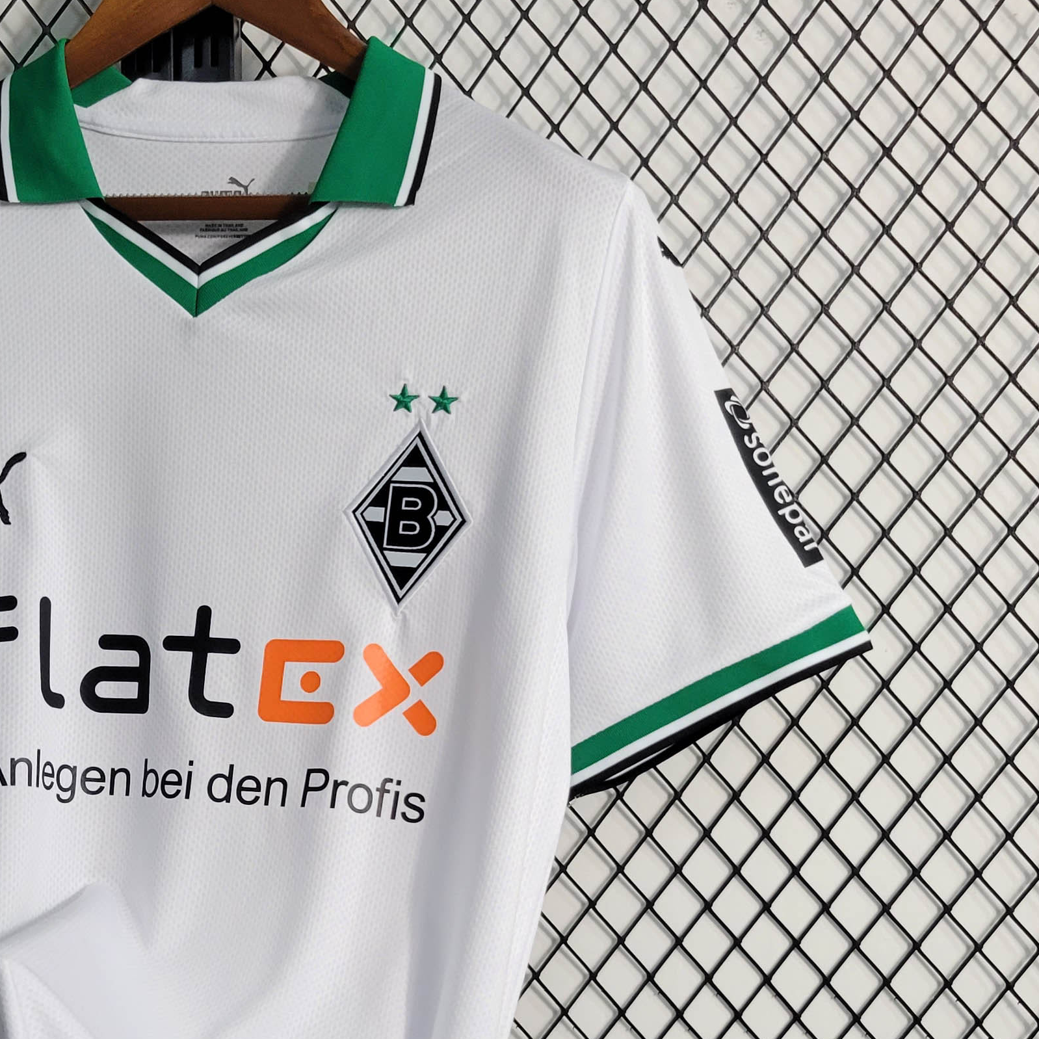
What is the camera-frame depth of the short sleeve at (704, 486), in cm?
95.0
